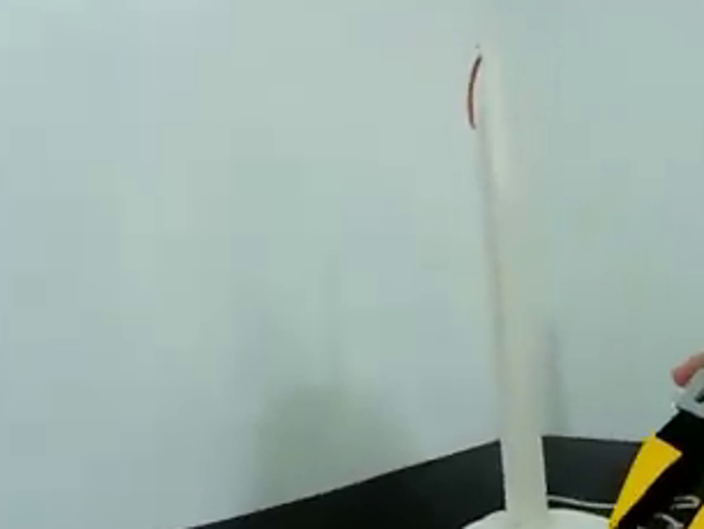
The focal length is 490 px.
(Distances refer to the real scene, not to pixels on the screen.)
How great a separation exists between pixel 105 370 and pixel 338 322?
11.96 inches

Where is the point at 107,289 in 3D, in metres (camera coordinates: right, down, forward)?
(-0.267, 0.019, 0.479)

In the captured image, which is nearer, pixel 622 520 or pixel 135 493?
pixel 622 520

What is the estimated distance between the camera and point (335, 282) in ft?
2.104

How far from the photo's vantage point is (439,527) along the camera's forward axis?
41.6 cm

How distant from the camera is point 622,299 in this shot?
0.663 meters

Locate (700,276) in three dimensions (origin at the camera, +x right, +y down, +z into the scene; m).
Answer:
(0.482, 0.006, 0.559)

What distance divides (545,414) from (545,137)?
1.619ft

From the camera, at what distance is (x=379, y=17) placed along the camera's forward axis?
0.747 metres

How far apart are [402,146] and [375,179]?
0.263 ft

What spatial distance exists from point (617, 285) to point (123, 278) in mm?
682

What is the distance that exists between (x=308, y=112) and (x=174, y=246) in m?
0.258

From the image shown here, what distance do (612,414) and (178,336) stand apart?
63.8 cm

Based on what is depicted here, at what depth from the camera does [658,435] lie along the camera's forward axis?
0.589 ft

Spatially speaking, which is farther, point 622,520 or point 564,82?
point 564,82

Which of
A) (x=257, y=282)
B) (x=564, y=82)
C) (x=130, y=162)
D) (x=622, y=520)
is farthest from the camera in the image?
(x=564, y=82)

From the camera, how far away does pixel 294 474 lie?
55.9 cm

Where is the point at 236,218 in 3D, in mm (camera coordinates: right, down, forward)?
(-140, -56, 576)

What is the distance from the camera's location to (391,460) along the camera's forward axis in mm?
640

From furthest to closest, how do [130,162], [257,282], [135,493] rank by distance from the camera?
[257,282] → [130,162] → [135,493]

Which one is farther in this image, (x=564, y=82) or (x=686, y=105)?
(x=564, y=82)

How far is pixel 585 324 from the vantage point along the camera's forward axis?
71.7 cm

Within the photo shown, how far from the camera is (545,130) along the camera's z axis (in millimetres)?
798
